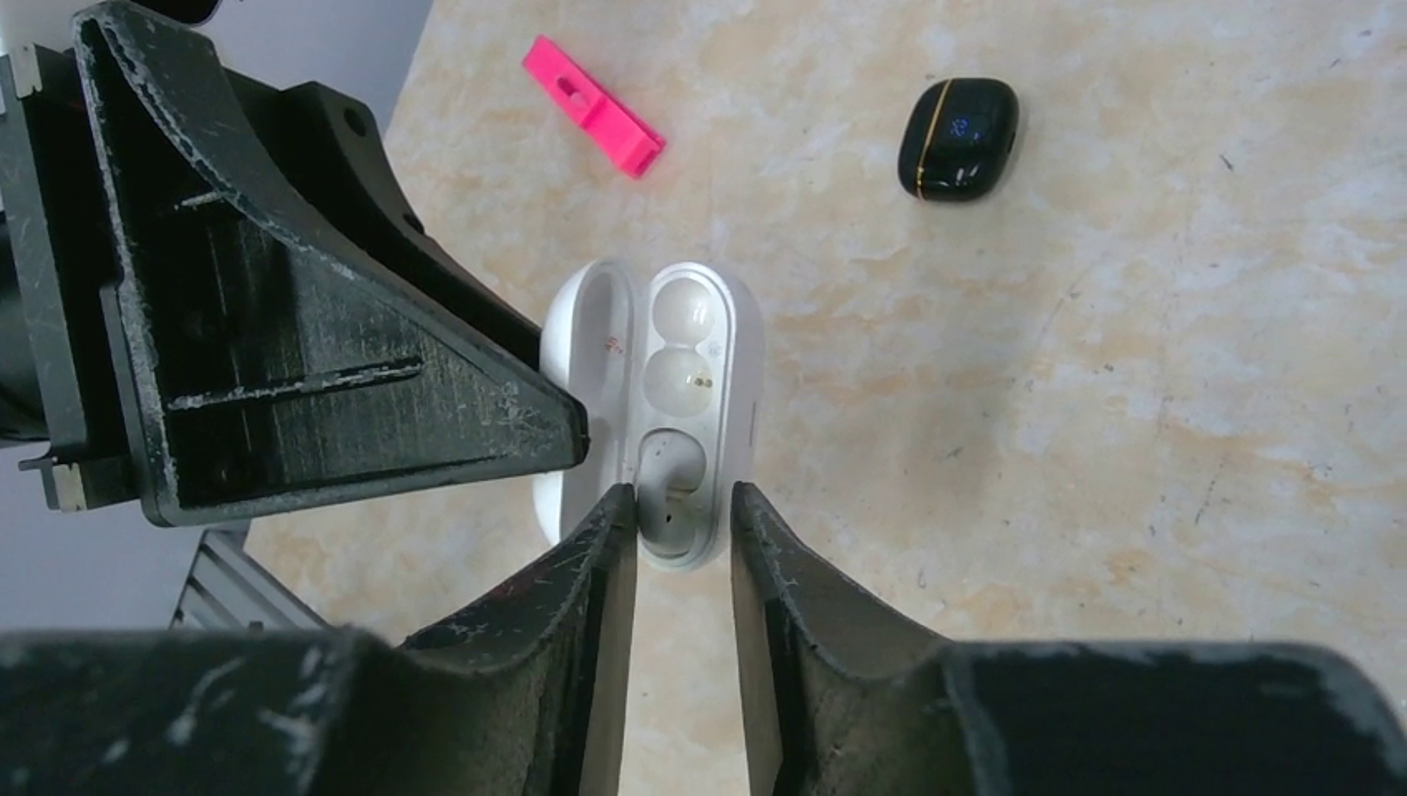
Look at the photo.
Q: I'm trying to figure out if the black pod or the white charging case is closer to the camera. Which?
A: The white charging case
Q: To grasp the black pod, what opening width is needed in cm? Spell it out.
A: Four centimetres
